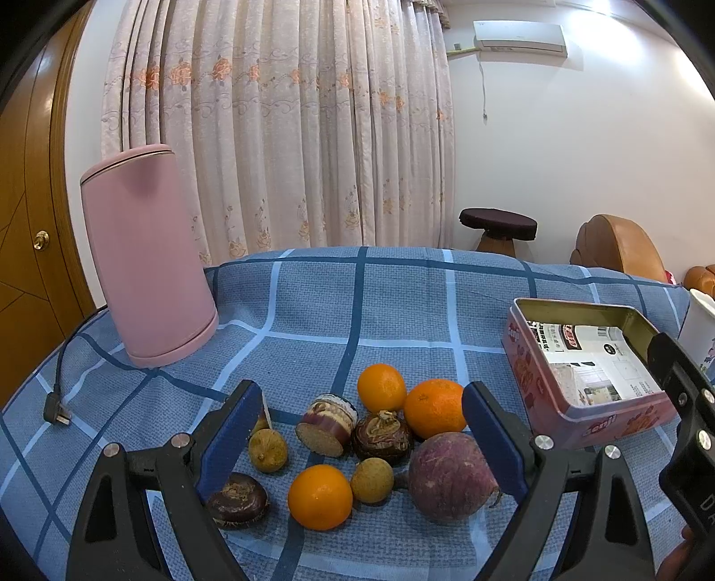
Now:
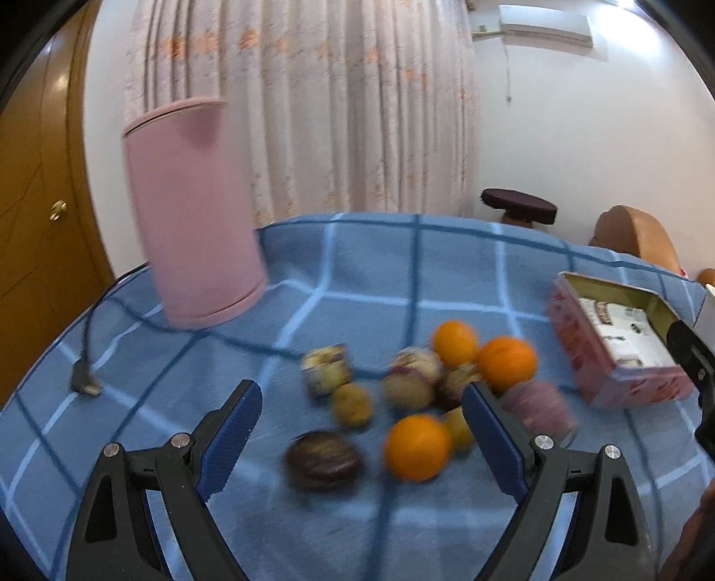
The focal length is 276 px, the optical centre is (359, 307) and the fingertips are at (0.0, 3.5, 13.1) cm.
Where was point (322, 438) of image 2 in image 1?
[234, 480]
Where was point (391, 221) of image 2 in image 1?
[337, 256]
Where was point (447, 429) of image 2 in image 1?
[355, 480]
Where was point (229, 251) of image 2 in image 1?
[175, 295]
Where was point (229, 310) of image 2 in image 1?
[179, 350]
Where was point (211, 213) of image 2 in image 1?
[156, 260]
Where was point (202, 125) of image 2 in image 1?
[147, 174]
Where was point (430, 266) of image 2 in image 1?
[373, 301]
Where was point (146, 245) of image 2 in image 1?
[104, 288]
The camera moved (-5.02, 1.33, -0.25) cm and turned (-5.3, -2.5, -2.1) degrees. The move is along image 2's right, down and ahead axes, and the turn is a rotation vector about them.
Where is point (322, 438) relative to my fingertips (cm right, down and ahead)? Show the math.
In image 1: (234, 480)
Lens distortion: too large to triangulate
Depth ≈ 13.4 cm
Right of the camera ≈ -2.0 cm
Down from the camera ≈ 7.0 cm
Offset = (right, down, depth) - fingertips = (-2.0, 7.0, 13.4) - (0.0, 3.5, 13.1) = (-2.0, 3.5, 0.3) cm
Between the fingers? no
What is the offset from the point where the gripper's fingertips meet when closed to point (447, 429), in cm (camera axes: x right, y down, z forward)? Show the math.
In image 1: (355, 480)
Lens distortion: too large to triangulate
Depth ≈ 14.2 cm
Right of the camera ≈ 5.1 cm
Down from the camera ≈ 7.0 cm
Offset = (right, down, depth) - fingertips = (5.1, 7.0, 14.2) - (0.0, 3.5, 13.1) = (5.1, 3.5, 1.1) cm
Between the fingers? no
